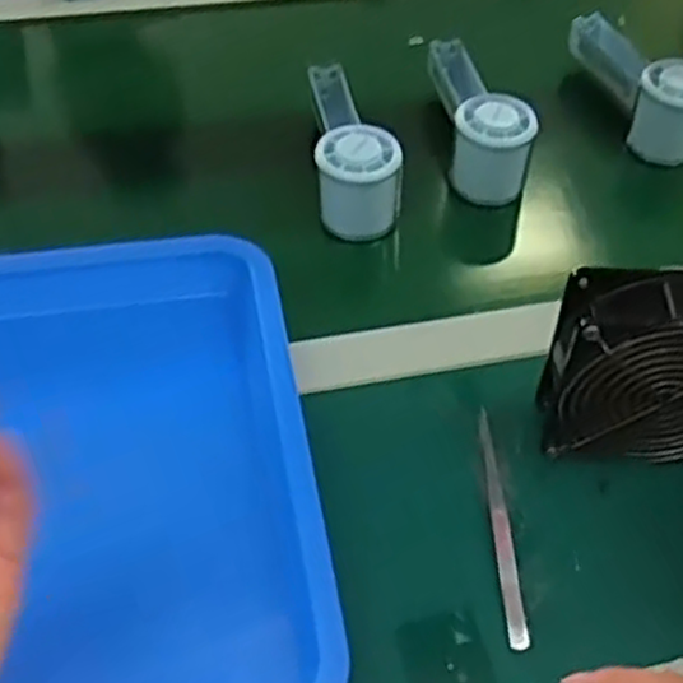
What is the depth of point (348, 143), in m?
0.657
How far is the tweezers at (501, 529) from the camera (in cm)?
52.8
